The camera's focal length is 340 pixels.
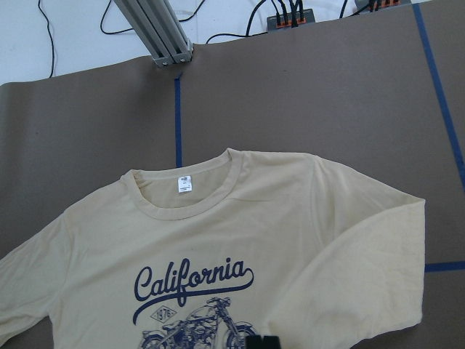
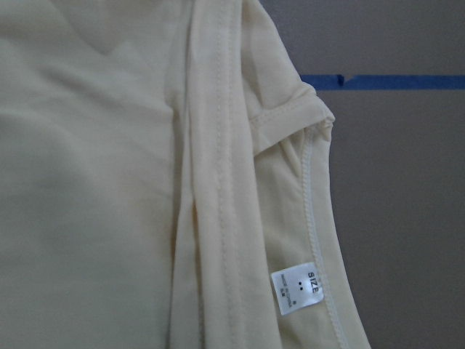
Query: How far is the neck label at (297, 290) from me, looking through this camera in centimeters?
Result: The neck label at (297, 290) sits about 16.7 centimeters away.
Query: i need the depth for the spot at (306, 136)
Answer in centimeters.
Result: Close to 19.3 centimeters.
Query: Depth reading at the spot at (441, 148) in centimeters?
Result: I'd say 21.1 centimeters.
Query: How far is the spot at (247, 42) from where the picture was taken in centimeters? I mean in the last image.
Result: Depth: 19.3 centimeters.
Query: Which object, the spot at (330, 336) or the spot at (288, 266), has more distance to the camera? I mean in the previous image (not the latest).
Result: The spot at (288, 266) is the farther one.
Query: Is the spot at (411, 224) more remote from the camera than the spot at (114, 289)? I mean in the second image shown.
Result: yes
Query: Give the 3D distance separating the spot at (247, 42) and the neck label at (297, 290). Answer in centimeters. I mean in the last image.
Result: approx 13.7 centimeters
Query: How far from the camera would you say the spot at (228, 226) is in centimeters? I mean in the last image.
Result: Approximately 16.3 centimeters.
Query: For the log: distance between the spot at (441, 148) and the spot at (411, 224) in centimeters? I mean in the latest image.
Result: The distance is about 5.5 centimeters.
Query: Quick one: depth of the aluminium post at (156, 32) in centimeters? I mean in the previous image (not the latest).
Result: 52.2 centimeters or so.
